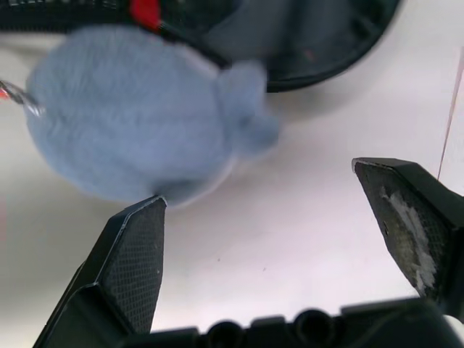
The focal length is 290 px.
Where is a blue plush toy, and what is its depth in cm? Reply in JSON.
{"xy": [138, 123], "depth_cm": 9.6}
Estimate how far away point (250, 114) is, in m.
0.10
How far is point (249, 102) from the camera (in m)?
0.10
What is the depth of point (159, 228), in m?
0.10
